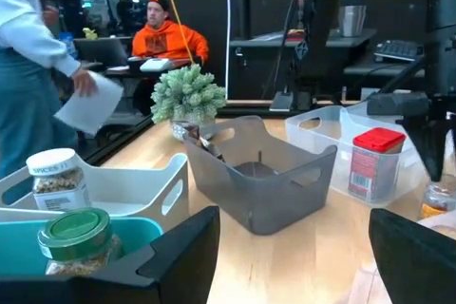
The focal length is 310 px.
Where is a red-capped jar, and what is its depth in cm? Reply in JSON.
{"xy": [377, 144], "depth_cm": 39.2}
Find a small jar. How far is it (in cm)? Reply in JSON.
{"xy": [80, 244], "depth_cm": 19.8}
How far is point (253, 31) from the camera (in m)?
1.26
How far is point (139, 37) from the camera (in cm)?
236.7
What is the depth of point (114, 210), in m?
0.42
